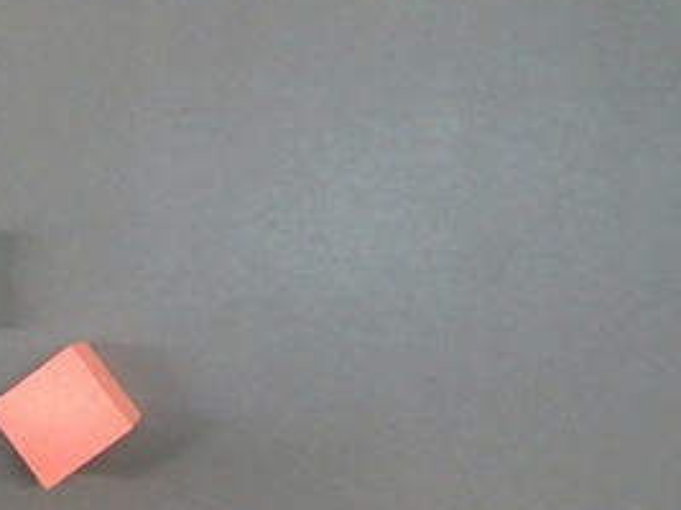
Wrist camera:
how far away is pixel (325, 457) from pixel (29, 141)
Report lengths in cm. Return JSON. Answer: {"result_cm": 26.9}
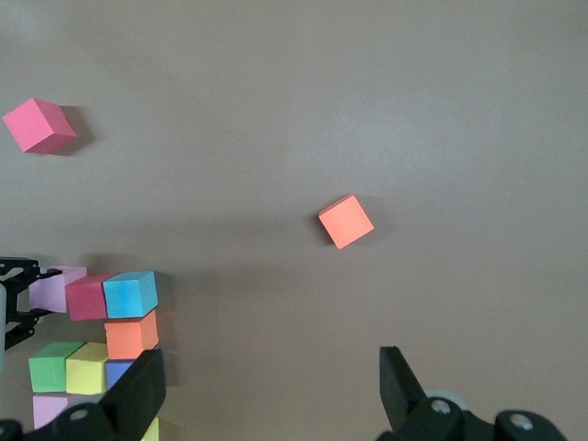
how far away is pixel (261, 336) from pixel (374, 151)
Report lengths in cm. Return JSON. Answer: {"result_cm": 36.9}
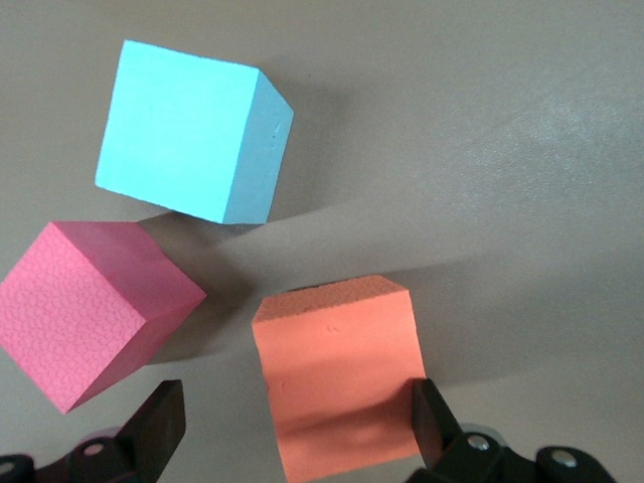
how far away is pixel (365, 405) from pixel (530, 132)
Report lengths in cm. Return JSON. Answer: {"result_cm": 14.9}
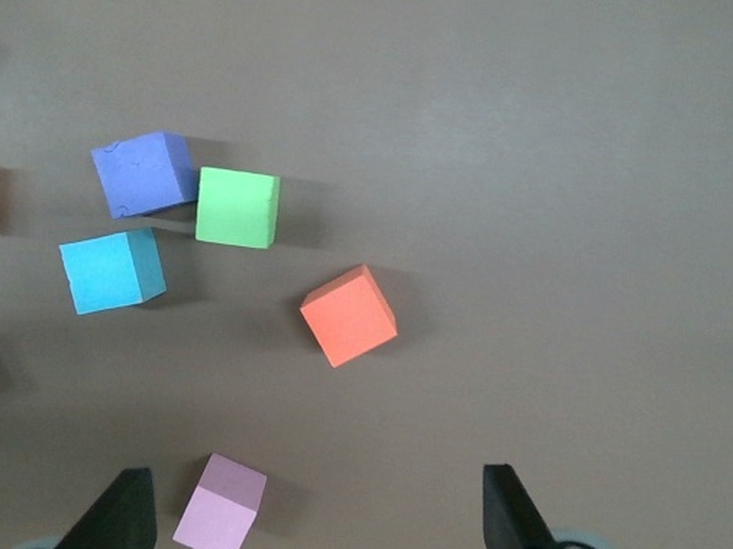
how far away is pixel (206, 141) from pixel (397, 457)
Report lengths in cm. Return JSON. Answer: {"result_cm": 35.1}
